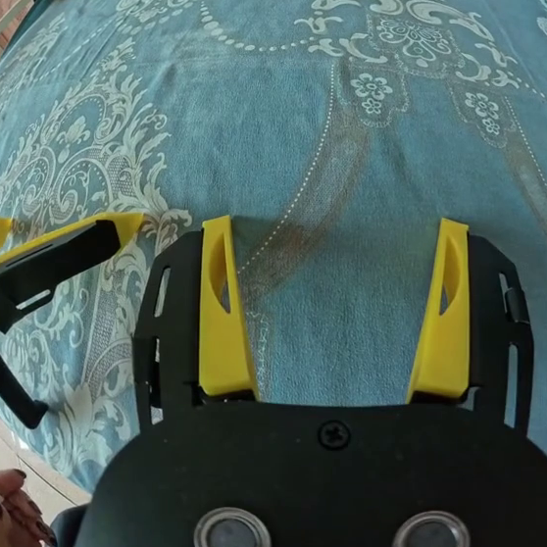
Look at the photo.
how far away is pixel 482,162 from the camera in this shot
Answer: 24.2 cm
Please tell me whether pixel 421,39 or pixel 538,246 is farther from the camera.
Answer: Pixel 421,39
Pixel 381,109 — depth?
Answer: 27.9 cm
From this vantage point, how far off is pixel 438,174?
Answer: 25.2 cm
Estimate depth: pixel 313,126.
Answer: 29.3 cm
Guess how far pixel 280,331 is from the lens.
Answer: 26.0 cm
Measure pixel 313,126 to pixel 482,162, straight line.
Answer: 21.2 cm
